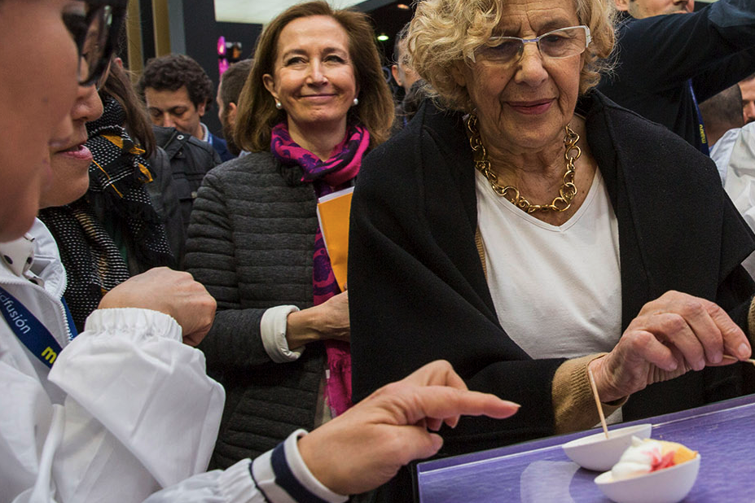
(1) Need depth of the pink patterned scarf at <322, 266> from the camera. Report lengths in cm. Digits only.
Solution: 194.3
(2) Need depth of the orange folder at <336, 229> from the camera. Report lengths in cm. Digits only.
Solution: 193.6
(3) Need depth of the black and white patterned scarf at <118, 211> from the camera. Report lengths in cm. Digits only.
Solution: 188.6
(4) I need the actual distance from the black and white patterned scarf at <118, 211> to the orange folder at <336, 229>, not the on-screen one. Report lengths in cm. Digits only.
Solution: 36.7
